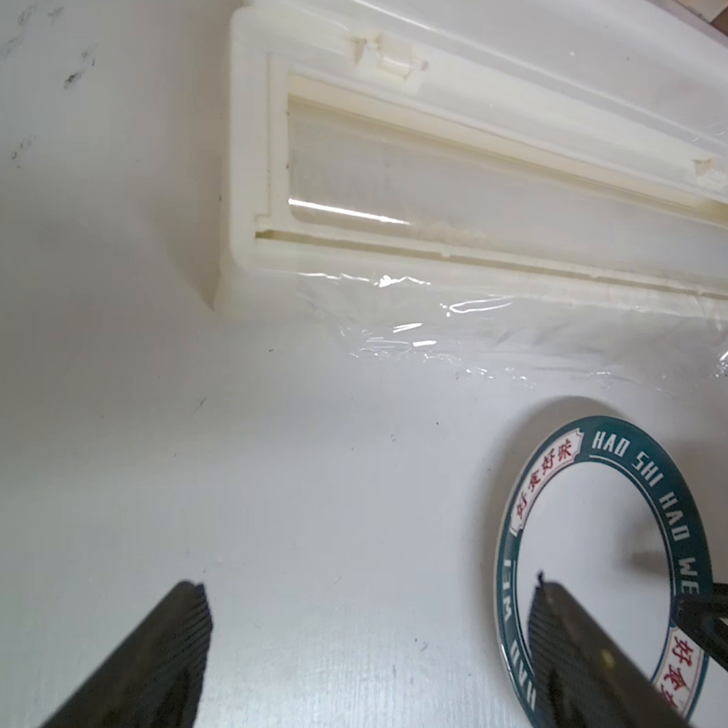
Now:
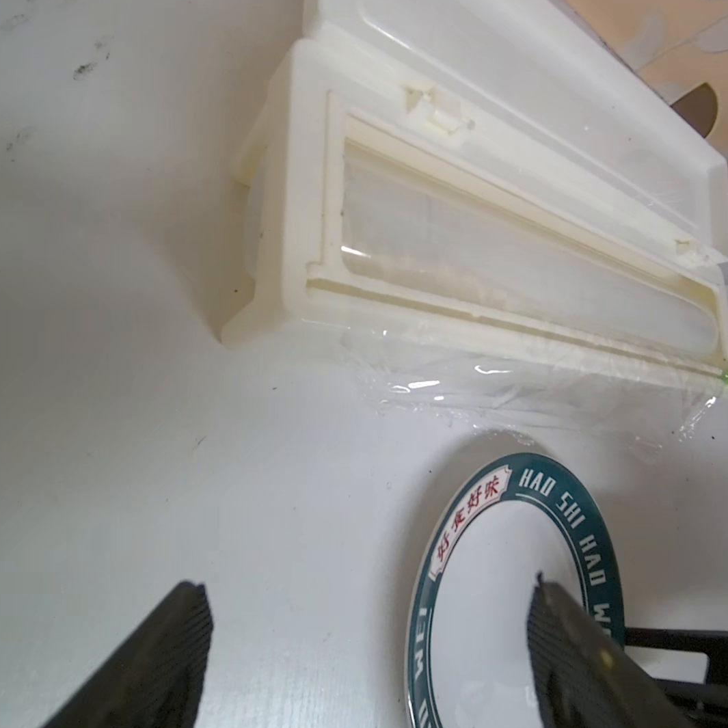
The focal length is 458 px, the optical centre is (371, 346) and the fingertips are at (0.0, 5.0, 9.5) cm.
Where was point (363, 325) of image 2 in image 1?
[316, 271]
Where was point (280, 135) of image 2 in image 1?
[226, 102]
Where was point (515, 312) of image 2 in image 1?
[491, 249]
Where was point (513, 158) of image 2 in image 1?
[481, 94]
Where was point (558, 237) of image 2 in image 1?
[545, 171]
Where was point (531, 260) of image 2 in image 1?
[512, 196]
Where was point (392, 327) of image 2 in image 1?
[349, 270]
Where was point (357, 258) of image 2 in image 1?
[308, 209]
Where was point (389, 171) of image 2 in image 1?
[344, 123]
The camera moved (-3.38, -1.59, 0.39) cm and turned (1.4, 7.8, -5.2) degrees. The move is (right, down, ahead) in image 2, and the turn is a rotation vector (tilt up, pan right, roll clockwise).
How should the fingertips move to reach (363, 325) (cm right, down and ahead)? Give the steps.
Match in image 1: (316, 271)
Lens distortion: small
Corrected for the turn = (316, 271) rotated by (-1.4, -7.8, 5.2) degrees = (258, 273)
Parallax in x = 258 - 363 = -105 px
Pixels from centre = 258 - 371 = -113 px
Depth = (focal length * move right - pixels from centre * move ahead) / parallax = (458 * (-3.38) - (-113) * 0.39) / (-105) = (-1548.04 - (-44.07)) / (-105) = -1503.97 / (-105) = 14.3 cm
Right of the camera = (x - centre x) * depth / focal length = (363 - 371) * 14.3 / 458 = -0.2 cm
Down from the camera = (y - centre y) * depth / focal length = (325 - 346) * 14.3 / 458 = -0.7 cm
From the fingertips = (right, down, depth) - fingertips = (-0.2, -0.7, 14.3) - (0.0, 5.0, 9.5) = (-0.2, -5.7, 4.8) cm
Between the fingers? no
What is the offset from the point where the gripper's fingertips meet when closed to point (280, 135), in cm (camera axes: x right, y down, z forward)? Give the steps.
Match in image 1: (226, 102)
Lens distortion: small
Corrected for the turn = (226, 102) rotated by (-1.4, -7.8, 5.2) degrees = (180, 89)
Parallax in x = 180 - 280 = -100 px
Pixels from centre = 180 - 371 = -191 px
Depth = (focal length * move right - pixels from centre * move ahead) / parallax = (458 * (-3.38) - (-191) * 0.39) / (-100) = (-1548.04 - (-74.49)) / (-100) = -1473.55 / (-100) = 14.7 cm
Right of the camera ≈ -2.9 cm
Down from the camera ≈ -6.4 cm
From the fingertips = (right, down, depth) - fingertips = (-2.9, -6.4, 14.7) - (0.0, 5.0, 9.5) = (-2.9, -11.4, 5.2) cm
Between the fingers? no
